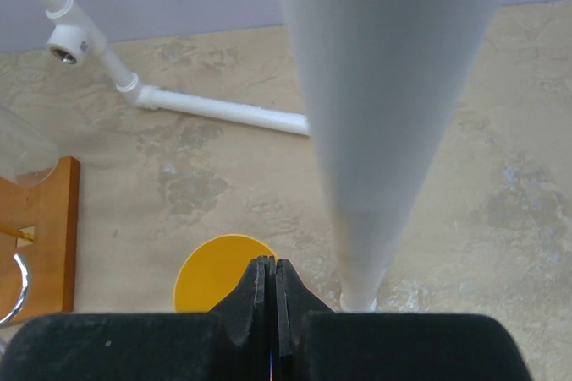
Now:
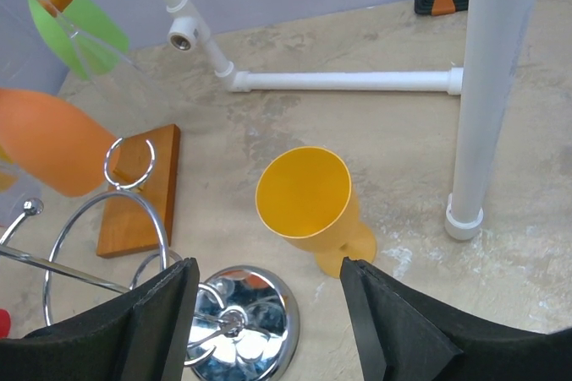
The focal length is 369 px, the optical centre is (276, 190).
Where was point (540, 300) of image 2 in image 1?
hidden
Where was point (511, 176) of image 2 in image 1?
[443, 228]
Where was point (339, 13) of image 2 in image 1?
[262, 29]
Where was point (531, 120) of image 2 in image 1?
[460, 166]
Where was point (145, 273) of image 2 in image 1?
hidden
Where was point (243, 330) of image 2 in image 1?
out of view
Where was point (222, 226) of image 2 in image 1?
[136, 286]
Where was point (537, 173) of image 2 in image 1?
[468, 224]
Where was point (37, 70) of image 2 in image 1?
out of view
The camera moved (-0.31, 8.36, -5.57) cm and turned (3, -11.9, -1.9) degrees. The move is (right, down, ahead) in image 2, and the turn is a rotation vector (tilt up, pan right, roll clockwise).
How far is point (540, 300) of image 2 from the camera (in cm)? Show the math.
Match in image 1: hidden, so can't triangulate
Depth ≈ 35.0 cm
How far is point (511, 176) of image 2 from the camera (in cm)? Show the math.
Match in image 1: (443, 228)
Lens distortion: small
With the camera's turn undone = (443, 228) rotated by (-3, 11.9, 1.9) degrees = (546, 262)
Parallax in y = 262 - 176 = 86 px
Pixels from centre = 262 - 190 = 72 px
Depth = (focal length * move down - pixels from centre * move ahead) / parallax = (369 * 8.36 - 72 * (-5.57)) / 86 = (3084.84 - (-401.04)) / 86 = 3485.88 / 86 = 40.5 cm
